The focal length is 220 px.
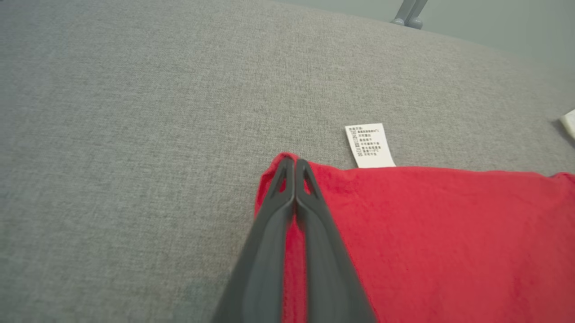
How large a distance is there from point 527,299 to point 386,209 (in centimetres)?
8.5

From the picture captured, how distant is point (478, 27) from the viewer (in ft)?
1.738

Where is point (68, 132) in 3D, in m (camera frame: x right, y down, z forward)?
(-0.125, -0.012, 0.118)

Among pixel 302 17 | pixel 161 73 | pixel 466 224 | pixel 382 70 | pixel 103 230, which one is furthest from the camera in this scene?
pixel 302 17

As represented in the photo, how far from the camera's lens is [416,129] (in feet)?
0.498

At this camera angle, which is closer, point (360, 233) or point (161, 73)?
point (360, 233)

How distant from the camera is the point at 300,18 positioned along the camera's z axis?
0.210 metres

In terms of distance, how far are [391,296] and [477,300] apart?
0.148 ft

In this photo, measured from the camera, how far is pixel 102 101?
13.0cm

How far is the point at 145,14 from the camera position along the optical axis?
0.601 feet

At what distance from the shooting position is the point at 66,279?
8.5cm

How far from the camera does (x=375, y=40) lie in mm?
209

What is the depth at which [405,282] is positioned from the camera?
3.97 inches

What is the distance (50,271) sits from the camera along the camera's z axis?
0.086 m

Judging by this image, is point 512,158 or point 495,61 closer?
point 512,158

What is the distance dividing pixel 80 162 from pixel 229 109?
8.4 cm

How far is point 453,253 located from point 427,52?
0.621 feet

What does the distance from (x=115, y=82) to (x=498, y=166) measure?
0.264 m

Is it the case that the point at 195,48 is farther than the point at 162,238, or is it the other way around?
the point at 195,48

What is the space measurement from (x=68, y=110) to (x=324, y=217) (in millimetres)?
161

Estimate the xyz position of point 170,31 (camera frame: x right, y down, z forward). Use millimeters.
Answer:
(-95, -99, 173)

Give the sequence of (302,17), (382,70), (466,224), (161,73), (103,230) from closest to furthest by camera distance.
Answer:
(103,230), (466,224), (161,73), (382,70), (302,17)

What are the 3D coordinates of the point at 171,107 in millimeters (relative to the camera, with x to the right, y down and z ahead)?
(-72, -29, 134)
